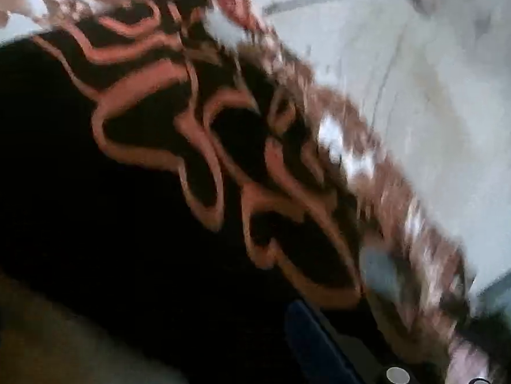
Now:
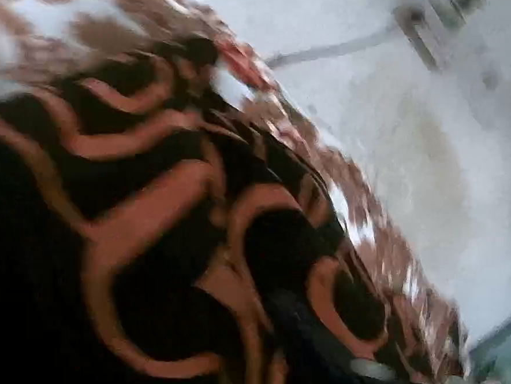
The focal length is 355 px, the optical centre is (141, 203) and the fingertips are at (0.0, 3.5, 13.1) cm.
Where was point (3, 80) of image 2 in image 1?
[41, 25]
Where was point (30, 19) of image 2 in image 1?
out of view
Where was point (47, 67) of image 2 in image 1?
[69, 15]
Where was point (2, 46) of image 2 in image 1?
[35, 2]
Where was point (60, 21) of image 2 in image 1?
out of view
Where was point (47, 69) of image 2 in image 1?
[69, 16]
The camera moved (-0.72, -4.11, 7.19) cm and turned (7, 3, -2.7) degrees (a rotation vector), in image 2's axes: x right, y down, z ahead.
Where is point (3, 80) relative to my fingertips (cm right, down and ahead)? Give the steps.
In image 1: (41, 25)
Lens distortion: large, but it mostly cancels out here
Corrected for the turn = (41, 25) rotated by (-7, -3, 2.7) degrees = (34, 69)
Shift in x = 34 - 3 = 31 px
Pixels from centre = 34 - 141 = -107 px
Depth = (focal length · move right - pixels from centre · move ahead) / shift = (355 · (-0.72) - (-107) · 7.19) / 31 = (-255.6 - (-769.33)) / 31 = 513.73 / 31 = 16.6 cm
Right of the camera ≈ -7.1 cm
Down from the camera ≈ -6.3 cm
From the fingertips = (right, down, depth) - fingertips = (-7.1, -6.3, 16.6) - (0.0, 3.5, 13.1) = (-7.1, -9.8, 3.5) cm
Between the fingers? no
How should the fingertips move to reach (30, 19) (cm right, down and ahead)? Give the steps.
In image 1: out of view, so can't triangulate
Estimated depth ≈ 23.7 cm
Right of the camera ≈ -8.5 cm
Down from the camera ≈ -14.1 cm
From the fingertips = (right, down, depth) - fingertips = (-8.5, -14.1, 23.7) - (0.0, 3.5, 13.1) = (-8.5, -17.6, 10.6) cm
Between the fingers? no
